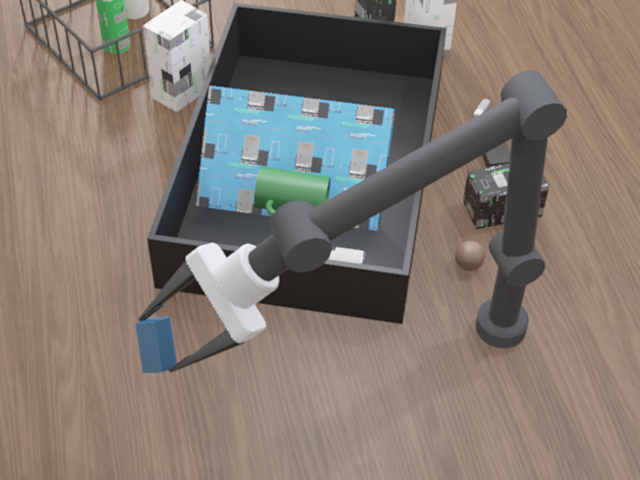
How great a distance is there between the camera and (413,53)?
2.12m

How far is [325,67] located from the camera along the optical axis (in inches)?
85.54

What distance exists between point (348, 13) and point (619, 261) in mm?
786

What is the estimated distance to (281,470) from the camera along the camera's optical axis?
159.3 centimetres

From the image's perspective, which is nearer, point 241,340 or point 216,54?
point 241,340

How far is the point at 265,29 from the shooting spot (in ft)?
7.00

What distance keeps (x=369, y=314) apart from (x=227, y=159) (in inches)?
13.90

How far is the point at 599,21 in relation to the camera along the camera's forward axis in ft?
7.50

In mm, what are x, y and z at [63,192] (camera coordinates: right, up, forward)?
(-441, 82, 1946)

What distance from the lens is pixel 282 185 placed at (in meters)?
1.79

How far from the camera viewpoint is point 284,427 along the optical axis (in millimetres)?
1640

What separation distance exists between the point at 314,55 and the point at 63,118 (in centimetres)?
48.6

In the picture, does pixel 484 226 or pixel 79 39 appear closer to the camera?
pixel 484 226

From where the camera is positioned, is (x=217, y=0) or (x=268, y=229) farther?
(x=217, y=0)

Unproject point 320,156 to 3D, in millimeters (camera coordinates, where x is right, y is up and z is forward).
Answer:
(1, 136, 1845)

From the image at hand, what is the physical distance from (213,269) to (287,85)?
2.570 feet

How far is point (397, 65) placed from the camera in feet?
7.04

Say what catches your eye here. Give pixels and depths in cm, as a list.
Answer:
- block [156,345]: 148.6 cm
- box [287,144]: 184.9 cm
